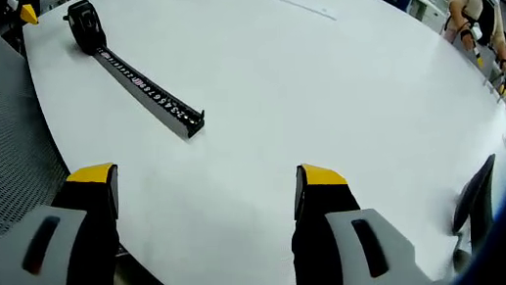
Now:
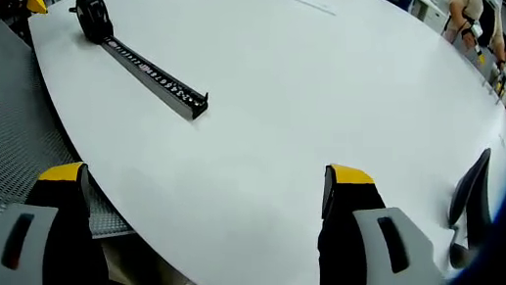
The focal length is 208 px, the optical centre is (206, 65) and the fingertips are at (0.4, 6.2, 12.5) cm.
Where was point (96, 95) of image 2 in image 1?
[88, 111]
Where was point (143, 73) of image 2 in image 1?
[136, 88]
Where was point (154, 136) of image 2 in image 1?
[147, 156]
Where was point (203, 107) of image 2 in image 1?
[199, 125]
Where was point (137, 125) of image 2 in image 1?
[130, 144]
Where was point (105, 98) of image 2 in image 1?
[97, 114]
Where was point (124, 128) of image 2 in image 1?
[117, 147]
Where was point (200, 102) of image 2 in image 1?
[195, 120]
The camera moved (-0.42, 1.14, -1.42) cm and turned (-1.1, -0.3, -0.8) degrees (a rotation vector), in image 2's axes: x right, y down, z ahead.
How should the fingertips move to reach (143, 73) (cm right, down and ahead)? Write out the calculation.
In image 1: (136, 88)
Lens distortion: small
With the camera's turn undone = (136, 88) rotated by (1.1, 0.3, 0.8) degrees = (137, 83)
Disparity in y = 83 - 73 = 10 px
Pixels from centre = 83 - 65 = 18 px
Depth = (focal length * move down - pixels from centre * move ahead) / disparity = (208 * 1.14 - 18 * (-1.42)) / 10 = (237.12 - (-25.56)) / 10 = 262.68 / 10 = 26.3 cm
Right of the camera: about -8.3 cm
Down from the camera: about 1.2 cm
Offset = (right, down, depth) - fingertips = (-8.3, 1.2, 26.3) - (0.4, 6.2, 12.5) = (-8.7, -5.0, 13.8) cm
Is that point where the fingertips would close? no
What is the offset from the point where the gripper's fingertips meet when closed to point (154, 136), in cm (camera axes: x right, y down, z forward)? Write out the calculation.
In image 1: (147, 156)
Lens distortion: too large to triangulate
Depth by eye: about 20.3 cm
Right of the camera: about -5.5 cm
Down from the camera: about 7.5 cm
Offset = (right, down, depth) - fingertips = (-5.5, 7.5, 20.3) - (0.4, 6.2, 12.5) = (-5.9, 1.3, 7.8) cm
Is that point where the fingertips would close? no
